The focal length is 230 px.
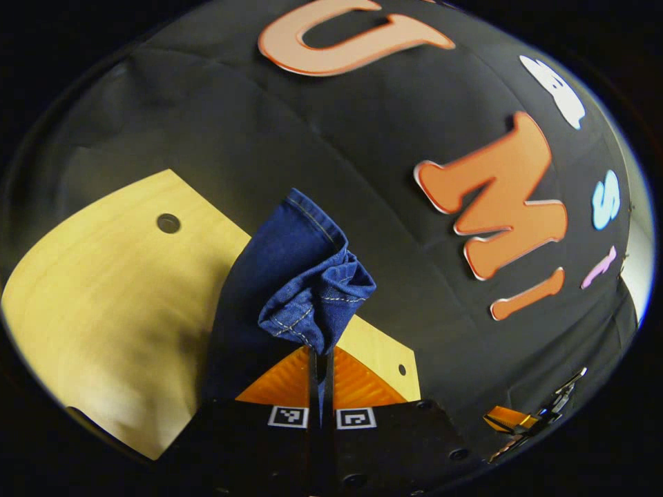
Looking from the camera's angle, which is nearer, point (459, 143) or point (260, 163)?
point (459, 143)

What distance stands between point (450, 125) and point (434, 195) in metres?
0.17

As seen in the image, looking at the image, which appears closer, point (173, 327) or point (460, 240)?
point (173, 327)

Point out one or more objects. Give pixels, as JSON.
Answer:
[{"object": "bunched cuffs", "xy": [302, 290]}, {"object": "table", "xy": [109, 290]}]

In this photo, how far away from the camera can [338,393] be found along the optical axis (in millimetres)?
80

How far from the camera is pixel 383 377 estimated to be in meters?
0.62

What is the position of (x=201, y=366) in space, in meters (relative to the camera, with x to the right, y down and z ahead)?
(-0.211, 0.220, 0.266)

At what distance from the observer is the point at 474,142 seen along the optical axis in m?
0.30

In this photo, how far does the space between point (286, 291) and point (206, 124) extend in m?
0.45

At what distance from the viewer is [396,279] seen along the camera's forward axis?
0.60 meters

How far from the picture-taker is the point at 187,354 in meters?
0.26

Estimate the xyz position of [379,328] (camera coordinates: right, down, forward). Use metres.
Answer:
(0.188, 0.348, 0.790)

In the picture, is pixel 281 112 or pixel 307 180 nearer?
pixel 281 112

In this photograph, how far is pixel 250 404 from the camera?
60mm

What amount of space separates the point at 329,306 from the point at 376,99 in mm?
378

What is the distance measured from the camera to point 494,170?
326mm

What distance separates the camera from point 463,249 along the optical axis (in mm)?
475

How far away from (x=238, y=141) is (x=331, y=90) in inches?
8.54
